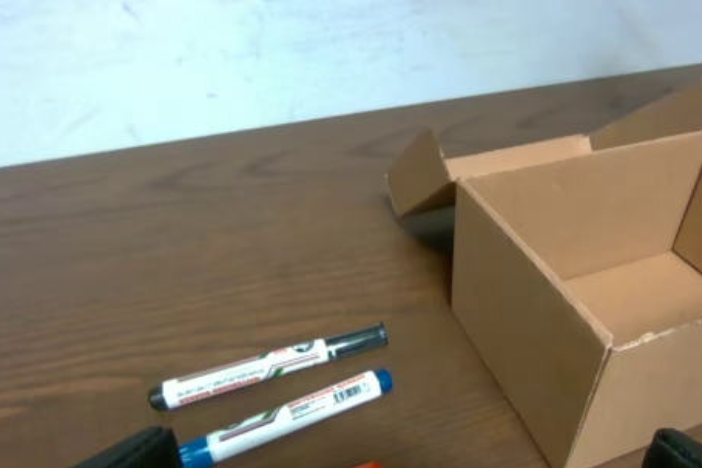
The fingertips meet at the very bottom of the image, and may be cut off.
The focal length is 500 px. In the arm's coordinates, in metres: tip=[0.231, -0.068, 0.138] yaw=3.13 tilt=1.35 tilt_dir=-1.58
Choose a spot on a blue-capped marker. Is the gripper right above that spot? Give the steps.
Blue-capped marker: at (337, 399)
Where the gripper would land: below the image
Gap right in the image ≈ -0.040 m
Gap up in the image ≈ 0.119 m
Image right, in the arm's axes = (cos(yaw), sin(yaw)) = (cos(3.13), sin(3.13)) = (-1.000, 0.012)
Image up, in the arm's axes = (-sin(yaw), cos(yaw)) = (-0.012, -1.000)
Move = gap right × image right + gap up × image up = -0.040 × (-1.000, 0.012) + 0.119 × (-0.012, -1.000) = (0.039, -0.119) m
Target = tip + move = (0.231, -0.068) + (0.039, -0.119) = (0.270, -0.187) m
Distance to move = √(0.039² + (-0.119)²) = 0.125 m
Lined up (within 0.02 m)? 0.125 ≥ 0.02, so no
